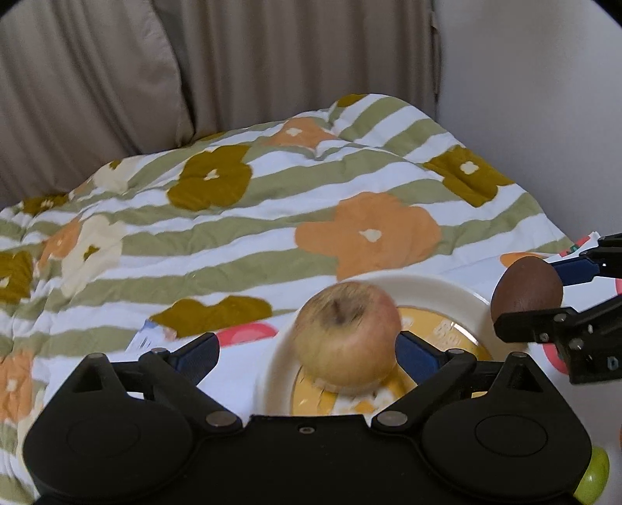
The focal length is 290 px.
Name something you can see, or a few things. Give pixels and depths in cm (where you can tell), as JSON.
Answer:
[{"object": "kiwi", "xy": [526, 287], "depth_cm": 13.6}, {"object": "yellow-red apple", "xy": [345, 336], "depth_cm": 16.1}, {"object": "cream plate", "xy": [435, 289], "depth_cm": 21.8}, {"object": "green fruit", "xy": [593, 480]}]

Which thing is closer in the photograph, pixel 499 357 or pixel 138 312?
pixel 499 357

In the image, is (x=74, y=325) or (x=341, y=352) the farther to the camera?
(x=74, y=325)

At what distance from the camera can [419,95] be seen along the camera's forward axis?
3.395 ft

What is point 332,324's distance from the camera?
16.7 centimetres

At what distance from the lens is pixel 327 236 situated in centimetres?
55.7

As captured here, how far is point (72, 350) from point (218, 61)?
1.020m

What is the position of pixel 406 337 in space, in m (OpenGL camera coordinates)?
(0.047, -0.032, -0.130)

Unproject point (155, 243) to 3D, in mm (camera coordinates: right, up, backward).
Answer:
(-352, 61, -609)

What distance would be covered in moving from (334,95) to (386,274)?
108.0 cm

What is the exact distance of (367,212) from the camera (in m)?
0.588

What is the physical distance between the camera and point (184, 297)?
529mm

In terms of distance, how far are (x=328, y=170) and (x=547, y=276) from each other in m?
0.580

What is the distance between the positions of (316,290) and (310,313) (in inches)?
12.03

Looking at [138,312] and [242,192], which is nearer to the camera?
[138,312]

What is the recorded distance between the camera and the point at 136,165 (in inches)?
33.63

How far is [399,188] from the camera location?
1.993 feet

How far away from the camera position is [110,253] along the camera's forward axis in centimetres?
59.5
